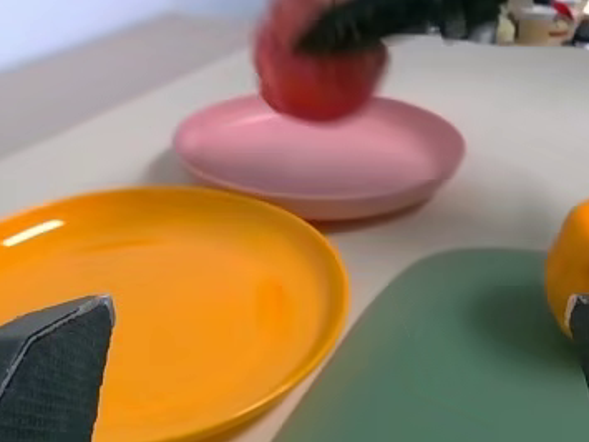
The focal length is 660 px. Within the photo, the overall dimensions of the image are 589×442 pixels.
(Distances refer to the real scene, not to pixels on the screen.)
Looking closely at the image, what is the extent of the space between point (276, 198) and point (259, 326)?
0.097 meters

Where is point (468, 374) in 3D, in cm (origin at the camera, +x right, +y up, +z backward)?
(7.0, -6.2, -26.2)

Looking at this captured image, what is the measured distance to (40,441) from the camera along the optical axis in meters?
0.072

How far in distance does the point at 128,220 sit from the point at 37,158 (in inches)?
6.04

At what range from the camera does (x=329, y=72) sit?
34.0cm

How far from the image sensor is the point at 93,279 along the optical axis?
32.4 cm

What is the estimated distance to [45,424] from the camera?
7.4cm

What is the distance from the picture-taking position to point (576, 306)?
0.099 m

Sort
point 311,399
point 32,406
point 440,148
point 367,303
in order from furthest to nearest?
1. point 440,148
2. point 367,303
3. point 311,399
4. point 32,406

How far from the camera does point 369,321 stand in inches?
11.62

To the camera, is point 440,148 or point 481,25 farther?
point 440,148

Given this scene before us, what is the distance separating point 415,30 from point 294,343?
6.05 inches

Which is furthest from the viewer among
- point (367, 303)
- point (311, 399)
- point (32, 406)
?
point (367, 303)

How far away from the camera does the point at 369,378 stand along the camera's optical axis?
0.261 meters

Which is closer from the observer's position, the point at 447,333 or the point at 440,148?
the point at 447,333

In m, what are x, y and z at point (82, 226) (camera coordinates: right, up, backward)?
(-0.118, -0.003, -0.361)

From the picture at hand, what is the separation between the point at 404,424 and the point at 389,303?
0.078 meters

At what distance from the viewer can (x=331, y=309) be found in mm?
285

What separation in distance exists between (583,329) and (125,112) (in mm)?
520

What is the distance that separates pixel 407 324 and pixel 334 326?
0.138 ft

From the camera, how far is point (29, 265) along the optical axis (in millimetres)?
334

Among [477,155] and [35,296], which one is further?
[477,155]

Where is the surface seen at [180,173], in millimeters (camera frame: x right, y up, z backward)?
(-78, 32, -448)
